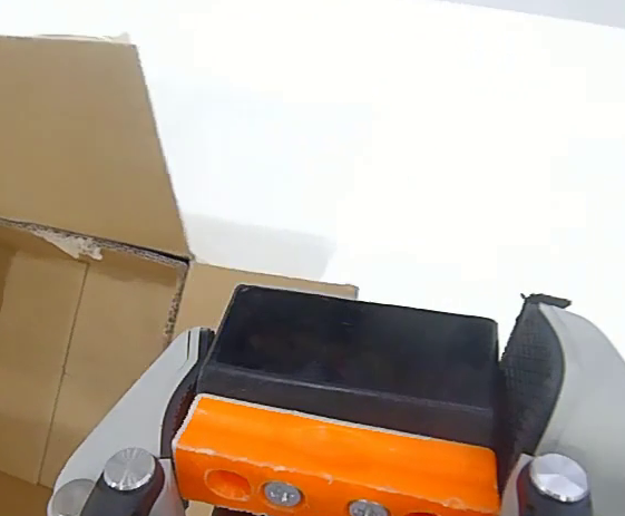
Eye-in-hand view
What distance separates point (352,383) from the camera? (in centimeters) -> The range from the camera to point (352,383) is 10.3 centimeters.
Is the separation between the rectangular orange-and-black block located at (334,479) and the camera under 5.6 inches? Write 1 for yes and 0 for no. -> 1
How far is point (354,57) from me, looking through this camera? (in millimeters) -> The camera is separated from point (354,57) by 493 millimeters.
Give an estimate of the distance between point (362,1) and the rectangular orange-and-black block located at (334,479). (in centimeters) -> In the real scene, point (362,1) and the rectangular orange-and-black block located at (334,479) are separated by 48.9 centimeters, point to point.
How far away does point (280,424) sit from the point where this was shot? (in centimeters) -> The range from the camera to point (280,424) is 9.8 centimeters.
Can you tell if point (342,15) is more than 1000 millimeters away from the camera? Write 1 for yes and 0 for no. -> 0
